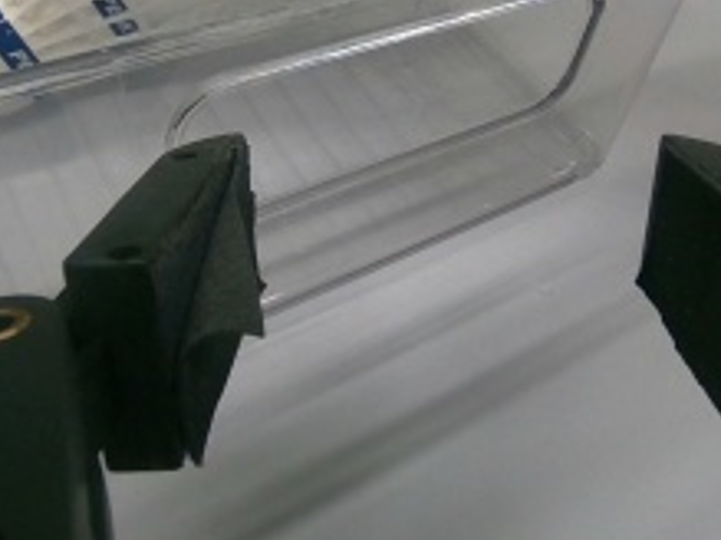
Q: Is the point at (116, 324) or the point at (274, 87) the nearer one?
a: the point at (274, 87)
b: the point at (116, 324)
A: b
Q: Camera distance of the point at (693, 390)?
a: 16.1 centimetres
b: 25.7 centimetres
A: a
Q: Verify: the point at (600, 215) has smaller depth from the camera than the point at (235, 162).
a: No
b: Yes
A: a
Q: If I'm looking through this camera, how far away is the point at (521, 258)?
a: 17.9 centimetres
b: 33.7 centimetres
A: a
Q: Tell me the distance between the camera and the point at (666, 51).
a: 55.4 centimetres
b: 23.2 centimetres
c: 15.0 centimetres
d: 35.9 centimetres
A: b
